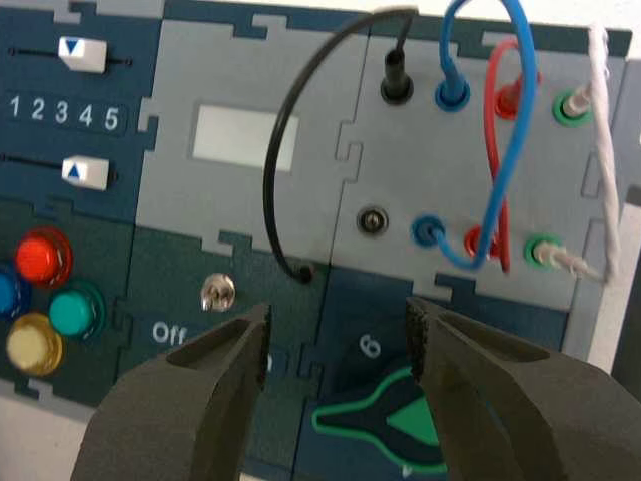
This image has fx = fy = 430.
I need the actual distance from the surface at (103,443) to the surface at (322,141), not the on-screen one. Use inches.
5.7 inches
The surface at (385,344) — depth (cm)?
18.5 centimetres
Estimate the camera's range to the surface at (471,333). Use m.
0.107 metres
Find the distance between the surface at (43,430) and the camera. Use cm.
33.3 centimetres
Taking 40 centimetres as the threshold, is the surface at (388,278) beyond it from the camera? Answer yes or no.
no
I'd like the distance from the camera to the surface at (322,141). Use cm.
18.6 centimetres
